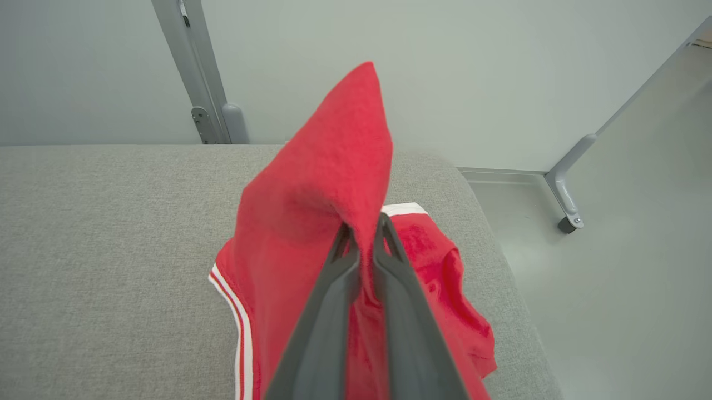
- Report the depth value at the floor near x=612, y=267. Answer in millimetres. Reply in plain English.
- The distance between the lens and the floor near x=612, y=267 is 770 millimetres.
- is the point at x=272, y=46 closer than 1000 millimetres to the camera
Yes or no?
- Yes.
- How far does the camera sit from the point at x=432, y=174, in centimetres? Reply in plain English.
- The point at x=432, y=174 lies at roughly 41.6 centimetres from the camera.
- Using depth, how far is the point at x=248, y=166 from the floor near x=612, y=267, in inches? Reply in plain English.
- A string stretched from the point at x=248, y=166 to the floor near x=612, y=267 would measure 39.7 inches.
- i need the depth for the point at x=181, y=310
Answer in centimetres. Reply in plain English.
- From the lens, the point at x=181, y=310 is about 23.7 centimetres away.
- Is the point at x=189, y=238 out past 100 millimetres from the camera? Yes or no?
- Yes.
